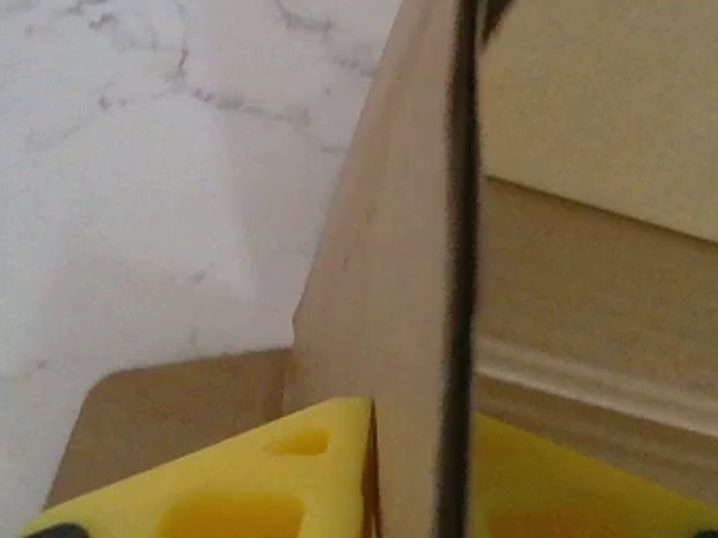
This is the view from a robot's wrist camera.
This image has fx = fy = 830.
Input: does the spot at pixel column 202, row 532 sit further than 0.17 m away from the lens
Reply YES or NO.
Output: NO
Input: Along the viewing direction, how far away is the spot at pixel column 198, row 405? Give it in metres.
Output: 0.183 m
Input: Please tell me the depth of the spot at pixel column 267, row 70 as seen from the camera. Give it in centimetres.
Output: 21.8 cm
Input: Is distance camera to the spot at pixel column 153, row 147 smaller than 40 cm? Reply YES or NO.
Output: YES
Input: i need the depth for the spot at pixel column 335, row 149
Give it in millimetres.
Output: 213 mm
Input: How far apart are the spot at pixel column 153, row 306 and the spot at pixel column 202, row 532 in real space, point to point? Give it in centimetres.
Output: 12.1 cm
